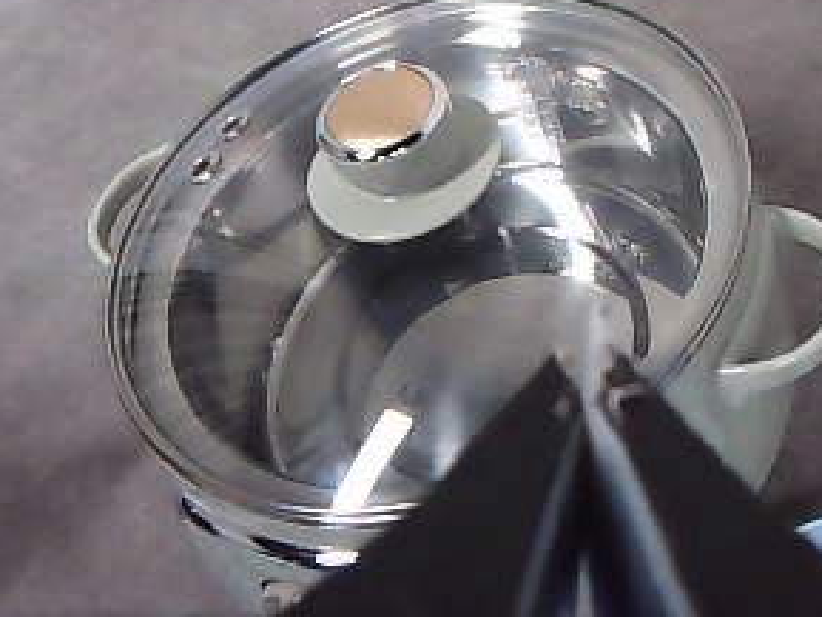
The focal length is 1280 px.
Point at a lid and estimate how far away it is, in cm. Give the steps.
Pixel: (473, 183)
Edges: (123, 390), (724, 90)
Span in the image = sqrt((724 - 123)^2 + (390 - 90)^2) = 672 px
Actual span: about 23.9 cm
Depth = focal length * actual span / span in the image = 1280 * 23.9 / 672 = 45.5 cm
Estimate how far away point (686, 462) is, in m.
0.103
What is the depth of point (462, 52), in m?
0.529
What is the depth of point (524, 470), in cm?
10.1
